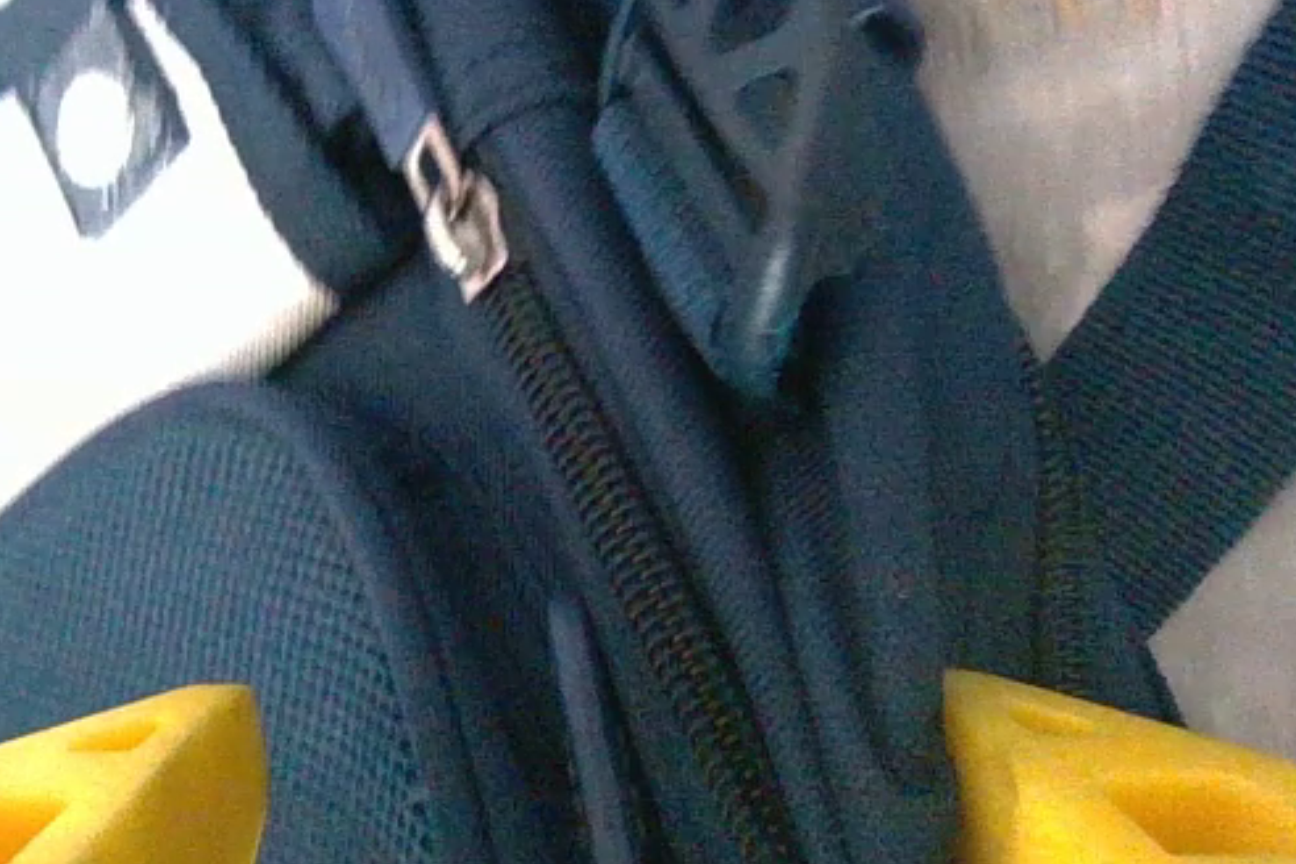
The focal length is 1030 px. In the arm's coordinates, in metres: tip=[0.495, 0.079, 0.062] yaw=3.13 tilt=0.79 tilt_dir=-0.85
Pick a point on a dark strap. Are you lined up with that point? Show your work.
Dark strap: pixel (1278, 312)
Where the gripper would land if lowered vertically: (582, 726)
Gap right in the picture: about 0.055 m
Gap up in the picture: about 0.038 m
Picture right, in the arm's axes = (cos(yaw), sin(yaw)) = (cos(3.13), sin(3.13)) = (-1.000, 0.012)
Picture up, in the arm's axes = (-sin(yaw), cos(yaw)) = (-0.012, -1.000)
Move = gap right * picture right + gap up * picture up = 0.055 * (-1.000, 0.012) + 0.038 * (-0.012, -1.000) = (-0.055, -0.037) m
Goal = tip + move = (0.495, 0.079) + (-0.055, -0.037) = (0.440, 0.042) m
Distance to move = sqrt((-0.055)^2 + (-0.037)^2) = 0.066 m
Lined up (within 0.02 m)? 0.066 >= 0.02, so no
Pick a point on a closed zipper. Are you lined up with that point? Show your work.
Closed zipper: pixel (633, 551)
Where the gripper would land if lowered vertically: (582, 726)
Gap right in the picture: about 0.011 m
Gap up in the picture: about 0.017 m
Picture right, in the arm's axes = (cos(yaw), sin(yaw)) = (cos(3.13), sin(3.13)) = (-1.000, 0.012)
Picture up, in the arm's axes = (-sin(yaw), cos(yaw)) = (-0.012, -1.000)
Move = gap right * picture right + gap up * picture up = 0.011 * (-1.000, 0.012) + 0.017 * (-0.012, -1.000) = (-0.011, -0.017) m
Goal = tip + move = (0.495, 0.079) + (-0.011, -0.017) = (0.484, 0.062) m
Distance to move = sqrt((-0.011)^2 + (-0.017)^2) = 0.02025 m
Lined up (within 0.02 m)? 0.02025 >= 0.02, so no
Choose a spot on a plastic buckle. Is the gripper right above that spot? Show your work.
Plastic buckle: pixel (757, 101)
Where the gripper would land if lowered vertically: (582, 726)
Gap right in the picture: about 0.023 m
Gap up in the picture: about 0.051 m
Picture right, in the arm's axes = (cos(yaw), sin(yaw)) = (cos(3.13), sin(3.13)) = (-1.000, 0.012)
Picture up, in the arm's axes = (-sin(yaw), cos(yaw)) = (-0.012, -1.000)
Move = gap right * picture right + gap up * picture up = 0.023 * (-1.000, 0.012) + 0.051 * (-0.012, -1.000) = (-0.024, -0.051) m
Goal = tip + move = (0.495, 0.079) + (-0.024, -0.051) = (0.471, 0.028) m
Distance to move = sqrt((-0.024)^2 + (-0.051)^2) = 0.056 m
Lined up (within 0.02 m)? 0.056 >= 0.02, so no
